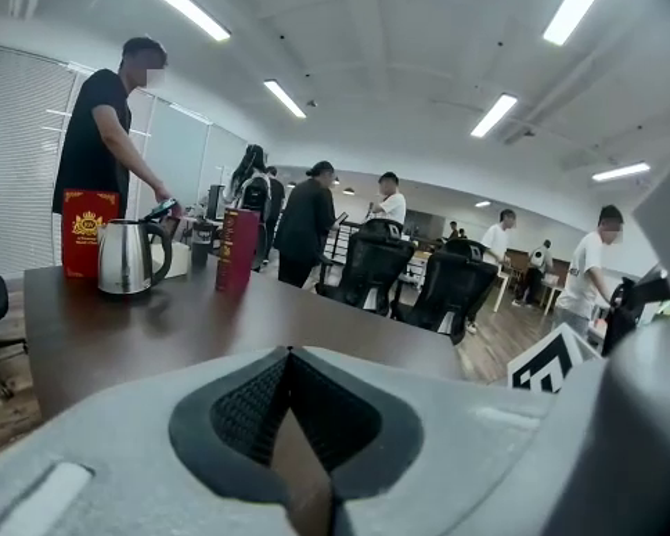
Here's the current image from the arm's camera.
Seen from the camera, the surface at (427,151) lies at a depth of 4.13 meters.
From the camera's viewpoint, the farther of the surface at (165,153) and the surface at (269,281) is the surface at (165,153).
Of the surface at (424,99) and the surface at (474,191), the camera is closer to the surface at (424,99).
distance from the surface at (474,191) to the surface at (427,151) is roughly 1.33 meters
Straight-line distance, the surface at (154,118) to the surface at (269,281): 3.09 meters.
